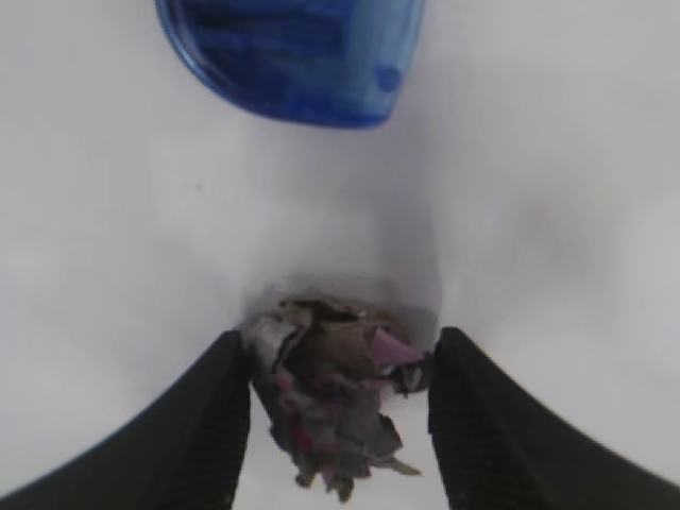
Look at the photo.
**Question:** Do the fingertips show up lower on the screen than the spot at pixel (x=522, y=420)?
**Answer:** no

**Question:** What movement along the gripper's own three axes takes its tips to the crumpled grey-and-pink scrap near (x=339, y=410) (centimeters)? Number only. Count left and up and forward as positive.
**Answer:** +0.0, +0.0, -2.1

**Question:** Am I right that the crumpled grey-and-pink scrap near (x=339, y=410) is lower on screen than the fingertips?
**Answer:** yes

